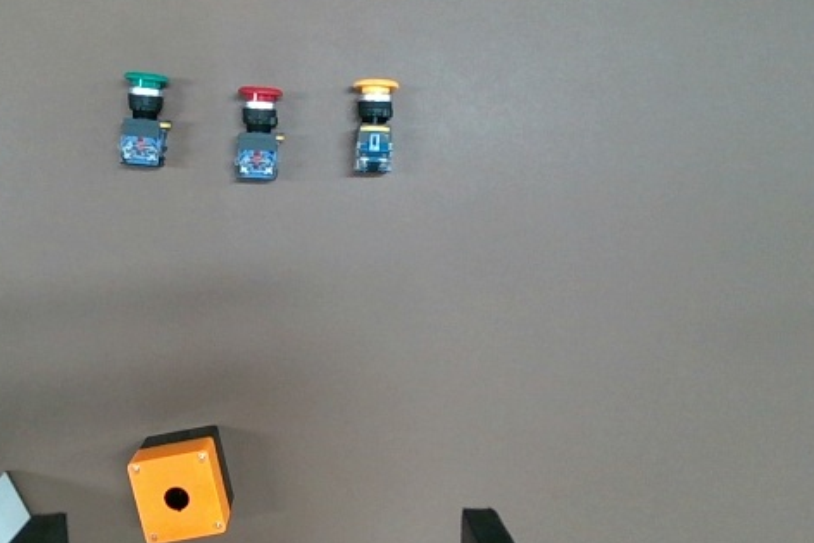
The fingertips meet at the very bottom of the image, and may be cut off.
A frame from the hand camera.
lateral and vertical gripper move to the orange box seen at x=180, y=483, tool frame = left: 9.8 centimetres, down: 16.5 centimetres
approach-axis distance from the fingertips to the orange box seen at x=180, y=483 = 40.1 centimetres
